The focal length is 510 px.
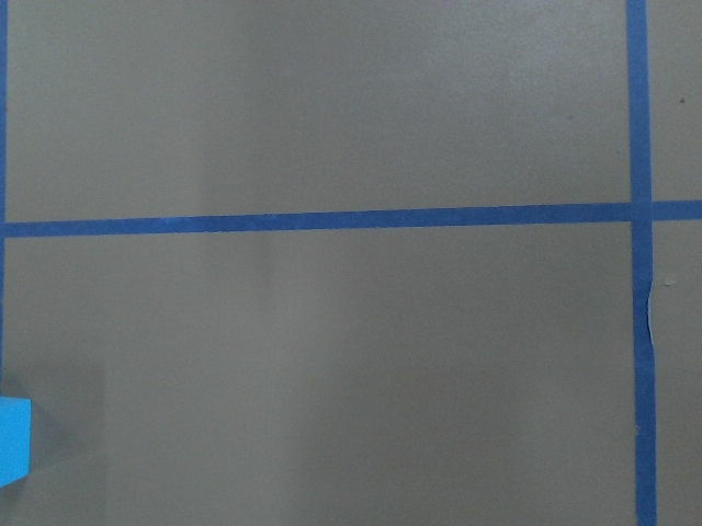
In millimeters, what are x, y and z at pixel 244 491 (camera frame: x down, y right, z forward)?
(136, -63, 299)

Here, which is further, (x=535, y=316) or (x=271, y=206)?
(x=271, y=206)

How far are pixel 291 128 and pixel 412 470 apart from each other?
209mm

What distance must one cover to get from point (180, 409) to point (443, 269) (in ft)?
0.590

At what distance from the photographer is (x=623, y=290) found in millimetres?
265

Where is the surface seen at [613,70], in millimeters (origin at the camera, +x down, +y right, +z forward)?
(-102, 140, 270)

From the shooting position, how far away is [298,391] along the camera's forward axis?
0.969 ft

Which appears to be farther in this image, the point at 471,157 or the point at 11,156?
the point at 11,156

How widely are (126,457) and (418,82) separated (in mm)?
287

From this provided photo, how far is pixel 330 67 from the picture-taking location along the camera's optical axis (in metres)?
0.299

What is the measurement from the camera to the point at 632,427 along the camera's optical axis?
0.859ft

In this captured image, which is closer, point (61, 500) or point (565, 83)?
point (565, 83)

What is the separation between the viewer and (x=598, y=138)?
0.270 metres

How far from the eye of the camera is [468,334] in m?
0.279

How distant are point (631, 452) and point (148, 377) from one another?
0.908 ft

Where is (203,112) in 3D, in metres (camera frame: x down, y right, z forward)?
(-0.092, -0.091, 0.313)

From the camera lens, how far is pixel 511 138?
0.279m

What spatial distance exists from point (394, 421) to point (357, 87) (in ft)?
0.635

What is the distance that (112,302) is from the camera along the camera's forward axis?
0.320 m

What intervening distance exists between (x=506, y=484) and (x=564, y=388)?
0.200 ft

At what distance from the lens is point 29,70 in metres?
0.338
